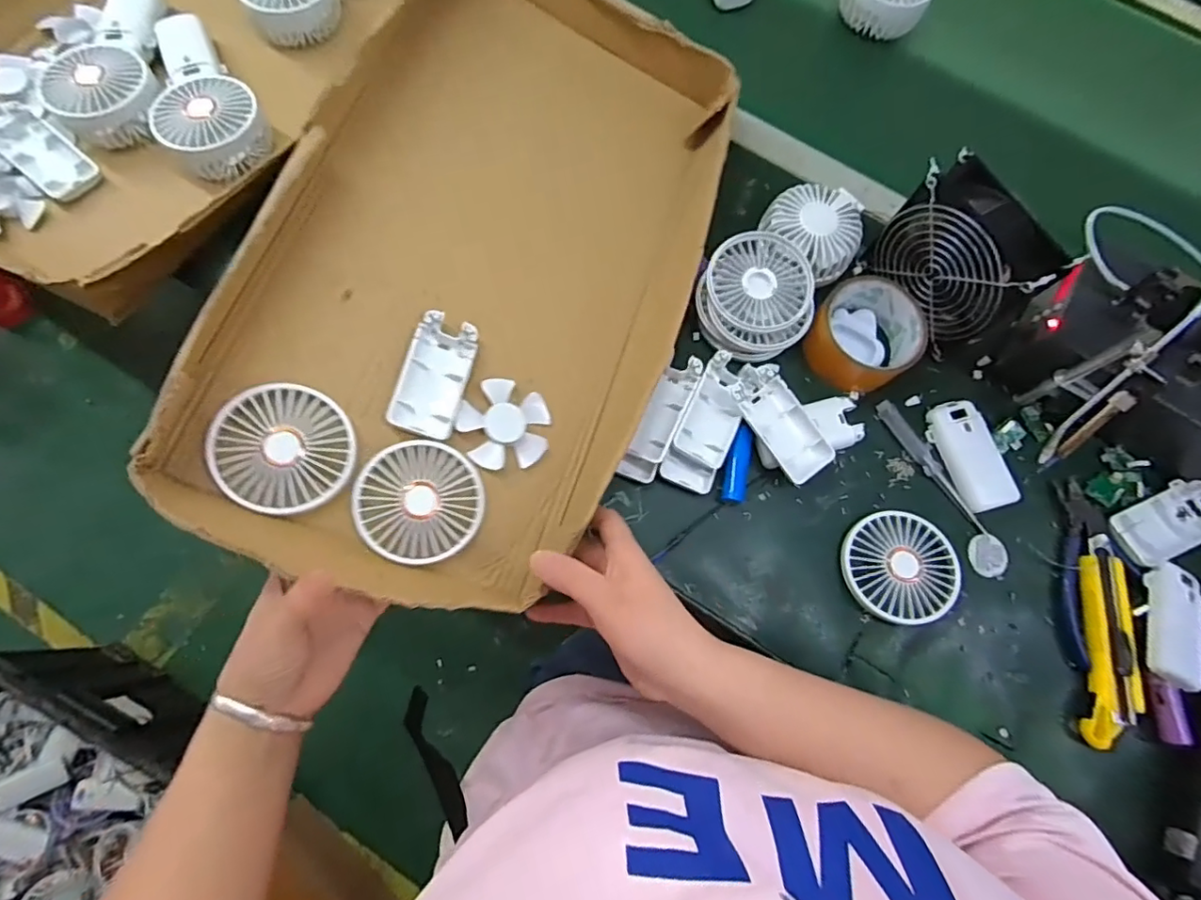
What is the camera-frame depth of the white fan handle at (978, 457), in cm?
47.8
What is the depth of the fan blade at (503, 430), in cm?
43.7
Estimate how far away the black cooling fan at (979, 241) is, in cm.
46.5
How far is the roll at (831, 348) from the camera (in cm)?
48.6
